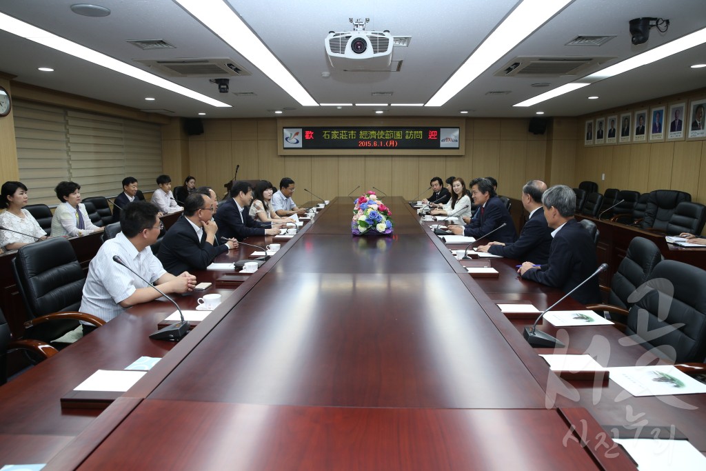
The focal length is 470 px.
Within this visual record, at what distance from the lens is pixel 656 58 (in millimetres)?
4266

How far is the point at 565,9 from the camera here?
117 inches

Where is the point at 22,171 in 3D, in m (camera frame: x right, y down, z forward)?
(-4.12, -0.80, 5.88)

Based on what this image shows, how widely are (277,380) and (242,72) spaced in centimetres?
441

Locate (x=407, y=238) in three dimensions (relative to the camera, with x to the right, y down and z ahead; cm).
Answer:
(40, 3, 345)

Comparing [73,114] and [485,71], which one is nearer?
[485,71]

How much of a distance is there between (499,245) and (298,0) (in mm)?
2098

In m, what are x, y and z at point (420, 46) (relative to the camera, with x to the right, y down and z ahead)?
(0.57, -1.59, 3.98)

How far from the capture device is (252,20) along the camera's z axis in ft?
10.7

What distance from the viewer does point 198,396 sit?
3.63 ft

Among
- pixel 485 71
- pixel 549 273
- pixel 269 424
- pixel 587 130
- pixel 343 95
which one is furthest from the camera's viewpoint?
pixel 587 130

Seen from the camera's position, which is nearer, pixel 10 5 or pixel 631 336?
pixel 631 336

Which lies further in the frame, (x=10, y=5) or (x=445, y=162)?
(x=445, y=162)

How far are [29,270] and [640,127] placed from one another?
7.84 m

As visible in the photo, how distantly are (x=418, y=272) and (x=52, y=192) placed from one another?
605 cm

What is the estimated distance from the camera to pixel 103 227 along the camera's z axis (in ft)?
17.5

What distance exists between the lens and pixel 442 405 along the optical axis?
3.48 ft

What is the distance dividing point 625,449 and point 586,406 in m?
0.20

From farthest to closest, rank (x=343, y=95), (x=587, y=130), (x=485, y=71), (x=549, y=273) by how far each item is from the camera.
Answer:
1. (x=587, y=130)
2. (x=343, y=95)
3. (x=485, y=71)
4. (x=549, y=273)

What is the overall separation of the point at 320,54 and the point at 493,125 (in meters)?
6.23

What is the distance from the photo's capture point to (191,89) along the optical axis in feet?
19.7

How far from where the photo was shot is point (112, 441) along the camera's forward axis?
0.94 metres

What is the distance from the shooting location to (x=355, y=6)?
3.00 m
